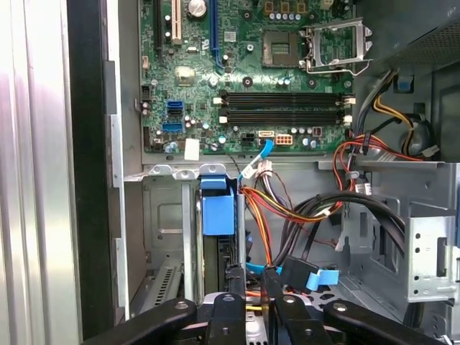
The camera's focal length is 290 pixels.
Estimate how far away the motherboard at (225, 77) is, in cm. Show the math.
True size ≈ 24.6 cm
Edges: (141, 77), (351, 77)
Size in the image = 351 − 141 = 210 px
Distance = focal length × true size / size in the image = 290 × 24.6 / 210 = 34.0 cm
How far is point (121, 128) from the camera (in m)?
0.176
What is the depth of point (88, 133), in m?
0.167
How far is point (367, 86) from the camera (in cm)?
35.0
